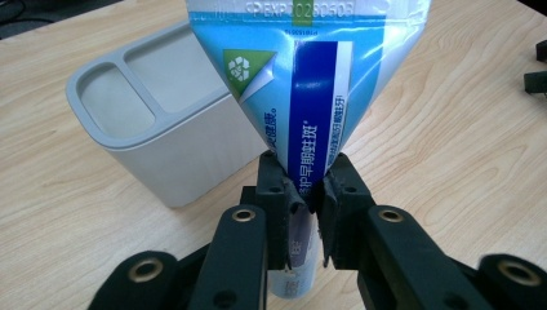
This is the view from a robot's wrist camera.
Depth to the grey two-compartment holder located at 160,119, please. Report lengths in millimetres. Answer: 158
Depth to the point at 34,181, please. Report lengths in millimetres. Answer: 258
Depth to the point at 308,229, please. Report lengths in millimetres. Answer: 101
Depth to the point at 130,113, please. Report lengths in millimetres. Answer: 172
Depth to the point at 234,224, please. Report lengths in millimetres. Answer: 68
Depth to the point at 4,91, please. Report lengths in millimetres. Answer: 308
